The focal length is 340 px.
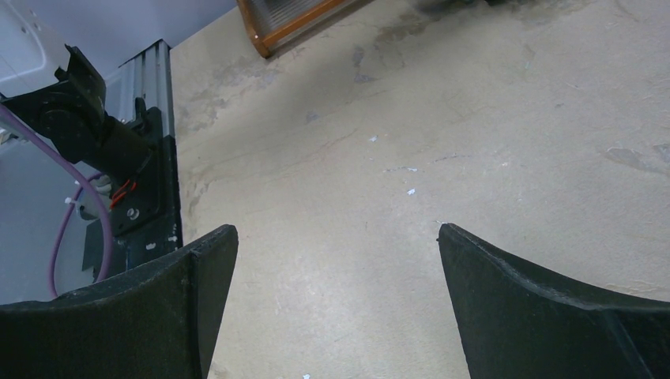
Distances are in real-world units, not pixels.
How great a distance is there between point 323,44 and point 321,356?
0.357 meters

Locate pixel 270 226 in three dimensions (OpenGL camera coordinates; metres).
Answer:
(-0.068, -0.030, -0.327)

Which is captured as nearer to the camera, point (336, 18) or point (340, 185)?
point (340, 185)

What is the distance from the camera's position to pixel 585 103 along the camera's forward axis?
0.877ft

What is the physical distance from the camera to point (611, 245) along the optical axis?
21.7cm

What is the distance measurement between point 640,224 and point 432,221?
0.428 feet

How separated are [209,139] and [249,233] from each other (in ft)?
0.530

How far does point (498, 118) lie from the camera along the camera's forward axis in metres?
0.290

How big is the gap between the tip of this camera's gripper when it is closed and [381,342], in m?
0.131

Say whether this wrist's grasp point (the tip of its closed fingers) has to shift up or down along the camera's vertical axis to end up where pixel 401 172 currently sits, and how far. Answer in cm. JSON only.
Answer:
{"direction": "up", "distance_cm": 3.5}

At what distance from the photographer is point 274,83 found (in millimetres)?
432

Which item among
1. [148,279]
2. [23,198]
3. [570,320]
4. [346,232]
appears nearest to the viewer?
[570,320]

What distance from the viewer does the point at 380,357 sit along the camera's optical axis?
0.237 m

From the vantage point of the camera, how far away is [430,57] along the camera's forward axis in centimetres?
35.2

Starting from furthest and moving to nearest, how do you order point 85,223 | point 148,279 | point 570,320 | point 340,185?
1. point 85,223
2. point 340,185
3. point 148,279
4. point 570,320

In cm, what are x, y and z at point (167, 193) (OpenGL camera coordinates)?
(-20.5, 0.2, -40.2)

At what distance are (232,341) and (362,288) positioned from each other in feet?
0.393

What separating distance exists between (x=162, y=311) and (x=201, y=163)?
35.4 cm

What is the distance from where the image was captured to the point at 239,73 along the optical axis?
18.59 inches

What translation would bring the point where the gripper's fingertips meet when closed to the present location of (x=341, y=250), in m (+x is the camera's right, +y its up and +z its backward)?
(0.002, -0.031, -0.138)

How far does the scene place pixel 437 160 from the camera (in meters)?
0.293

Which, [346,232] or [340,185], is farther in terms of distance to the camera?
[340,185]

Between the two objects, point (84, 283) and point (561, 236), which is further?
point (84, 283)

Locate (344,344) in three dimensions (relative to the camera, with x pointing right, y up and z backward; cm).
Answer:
(0.2, -10.9, -25.0)

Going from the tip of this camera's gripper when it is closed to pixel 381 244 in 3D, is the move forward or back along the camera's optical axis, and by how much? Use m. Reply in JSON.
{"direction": "forward", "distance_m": 0.127}

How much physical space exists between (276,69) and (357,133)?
177 mm

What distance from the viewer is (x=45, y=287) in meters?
0.398
